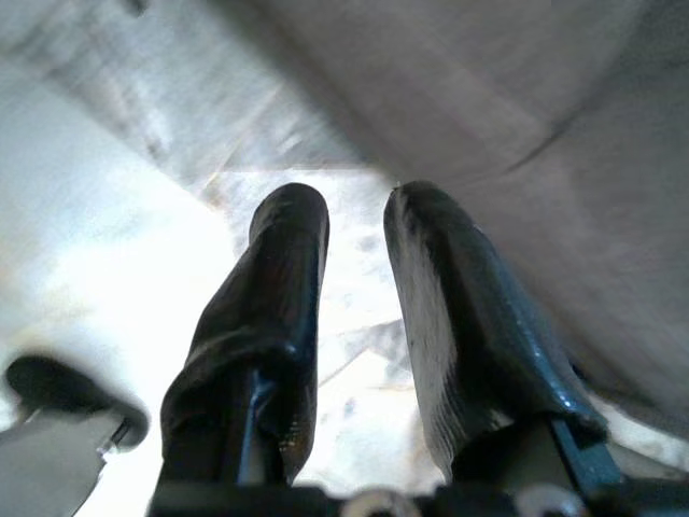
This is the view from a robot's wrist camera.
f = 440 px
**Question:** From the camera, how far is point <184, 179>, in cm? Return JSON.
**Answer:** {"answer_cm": 64.7}

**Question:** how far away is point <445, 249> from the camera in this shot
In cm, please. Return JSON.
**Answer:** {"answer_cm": 6.9}

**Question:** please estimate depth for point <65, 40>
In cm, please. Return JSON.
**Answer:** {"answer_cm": 58.3}

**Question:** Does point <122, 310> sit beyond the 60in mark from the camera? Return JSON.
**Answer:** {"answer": false}

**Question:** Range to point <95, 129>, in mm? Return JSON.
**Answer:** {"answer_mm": 607}

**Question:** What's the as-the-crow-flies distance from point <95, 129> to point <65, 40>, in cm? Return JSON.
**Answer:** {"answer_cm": 11.7}

